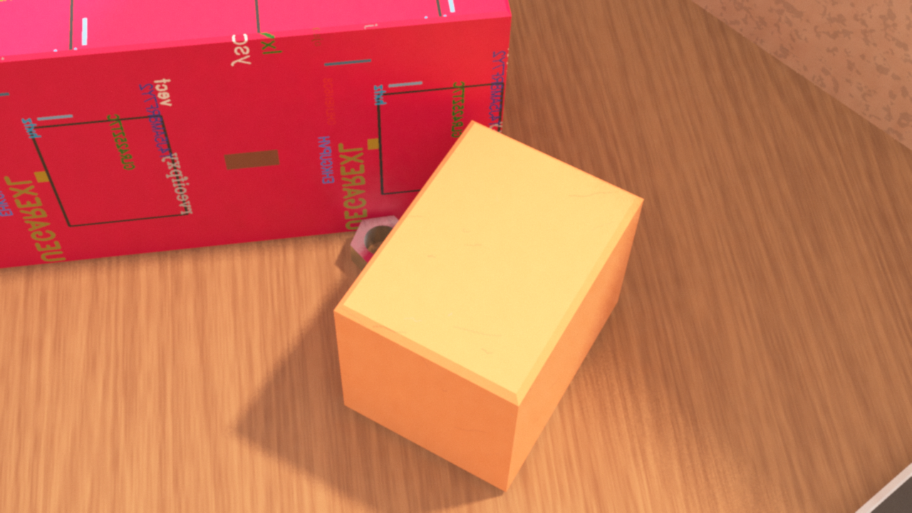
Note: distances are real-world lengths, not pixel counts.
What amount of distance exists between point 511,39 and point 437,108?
7.6cm

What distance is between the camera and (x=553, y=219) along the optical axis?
9.89 inches

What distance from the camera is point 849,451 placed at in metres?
0.272

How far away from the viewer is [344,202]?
289 millimetres

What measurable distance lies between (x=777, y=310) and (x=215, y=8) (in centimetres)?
14.2

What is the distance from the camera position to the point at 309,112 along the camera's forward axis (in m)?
0.261

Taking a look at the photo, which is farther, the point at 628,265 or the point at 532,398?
the point at 628,265

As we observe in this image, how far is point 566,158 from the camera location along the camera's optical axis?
0.313 metres

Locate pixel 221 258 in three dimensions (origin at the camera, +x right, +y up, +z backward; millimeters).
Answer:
(-54, 0, -295)

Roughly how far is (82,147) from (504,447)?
0.105 m

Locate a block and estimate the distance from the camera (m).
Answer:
(484, 302), 0.240 m

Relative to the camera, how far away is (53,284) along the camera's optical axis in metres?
0.290

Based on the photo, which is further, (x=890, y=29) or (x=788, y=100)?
(x=788, y=100)

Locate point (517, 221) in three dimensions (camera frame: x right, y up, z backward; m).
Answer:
(0.012, 0.007, -0.251)

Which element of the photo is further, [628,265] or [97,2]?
[628,265]

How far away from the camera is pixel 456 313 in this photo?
0.239m

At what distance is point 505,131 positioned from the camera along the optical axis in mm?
318

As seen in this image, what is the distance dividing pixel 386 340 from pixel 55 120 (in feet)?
0.263
